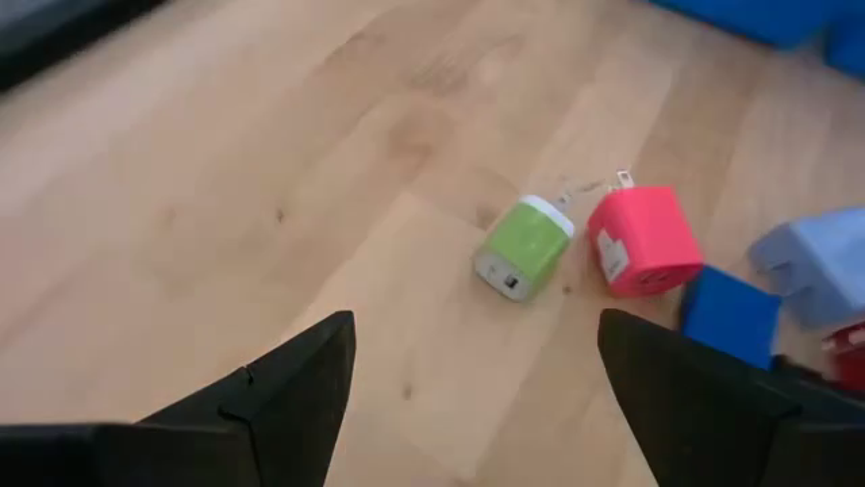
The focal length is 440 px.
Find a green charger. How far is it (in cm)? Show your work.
Location: (525, 249)
Opposite edges: (493, 289), (556, 207)
Size in pixels = √((556 − 493)² + (289 − 207)²) = 103 px
True size ≈ 4.4 cm
Distance = focal length × true size ÷ size in pixels = 440 × 4.4 ÷ 103 = 18.8 cm
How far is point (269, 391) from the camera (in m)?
0.066
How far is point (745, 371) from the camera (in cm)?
7.0
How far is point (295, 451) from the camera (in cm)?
7.2
